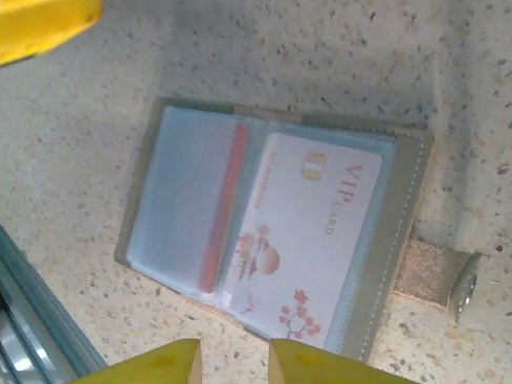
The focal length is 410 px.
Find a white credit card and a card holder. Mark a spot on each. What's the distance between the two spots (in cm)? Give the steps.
White credit card: at (303, 223), depth ≈ 17.6 cm
Card holder: at (270, 221), depth ≈ 18.6 cm
Gap across the image ≈ 1.3 cm
Depth gap = 18.6 - 17.6 = 1.0 cm
Distance = sqrt(gap across the image^2 + depth gap^2) = sqrt(1.3^2 + 1.0^2) = 1.6 cm
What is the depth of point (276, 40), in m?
0.208
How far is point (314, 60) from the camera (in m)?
0.193
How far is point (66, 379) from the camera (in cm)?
28.0
